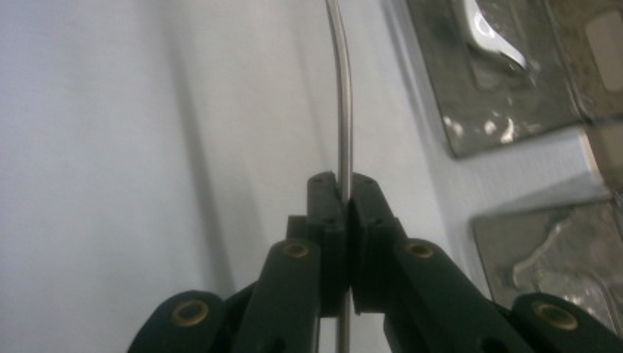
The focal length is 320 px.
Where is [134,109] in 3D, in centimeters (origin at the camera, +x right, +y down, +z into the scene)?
(-6.6, -2.6, 12.0)

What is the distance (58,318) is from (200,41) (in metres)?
0.114

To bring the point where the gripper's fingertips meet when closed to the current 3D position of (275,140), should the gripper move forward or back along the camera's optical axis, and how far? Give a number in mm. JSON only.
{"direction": "forward", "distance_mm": 36}

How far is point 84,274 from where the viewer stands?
0.102 metres

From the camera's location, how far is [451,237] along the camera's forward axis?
200 mm

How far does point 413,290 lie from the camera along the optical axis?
0.197 feet

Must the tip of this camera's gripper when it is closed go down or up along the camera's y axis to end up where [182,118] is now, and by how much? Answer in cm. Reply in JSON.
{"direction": "up", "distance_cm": 3.2}

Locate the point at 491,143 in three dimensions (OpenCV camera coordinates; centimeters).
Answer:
(11.0, -2.1, 19.3)

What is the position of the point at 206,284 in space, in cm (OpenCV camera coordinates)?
(-3.9, 4.0, 12.0)

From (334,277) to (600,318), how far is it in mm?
167

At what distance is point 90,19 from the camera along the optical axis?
0.387 ft

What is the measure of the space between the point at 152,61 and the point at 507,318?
0.141 metres

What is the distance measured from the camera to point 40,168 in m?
0.101

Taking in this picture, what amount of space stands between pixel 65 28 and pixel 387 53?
0.548 ft

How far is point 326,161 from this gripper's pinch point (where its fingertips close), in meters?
0.052

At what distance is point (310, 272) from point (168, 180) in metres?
0.080

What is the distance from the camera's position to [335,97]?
0.174m

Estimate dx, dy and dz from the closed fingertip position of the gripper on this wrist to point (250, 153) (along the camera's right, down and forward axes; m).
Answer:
(-0.035, -0.019, 0.028)

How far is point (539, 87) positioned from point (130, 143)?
0.641ft

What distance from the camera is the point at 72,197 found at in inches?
4.10

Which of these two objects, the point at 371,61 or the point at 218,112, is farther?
the point at 371,61

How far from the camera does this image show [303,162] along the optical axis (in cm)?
15.4

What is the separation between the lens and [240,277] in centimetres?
12.7

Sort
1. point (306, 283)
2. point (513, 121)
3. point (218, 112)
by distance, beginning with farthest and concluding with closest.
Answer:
point (513, 121), point (218, 112), point (306, 283)

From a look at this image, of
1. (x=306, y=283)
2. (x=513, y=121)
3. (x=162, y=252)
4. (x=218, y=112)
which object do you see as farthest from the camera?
(x=513, y=121)

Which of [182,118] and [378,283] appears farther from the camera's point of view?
[182,118]

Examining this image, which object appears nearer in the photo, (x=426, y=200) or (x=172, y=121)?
(x=172, y=121)
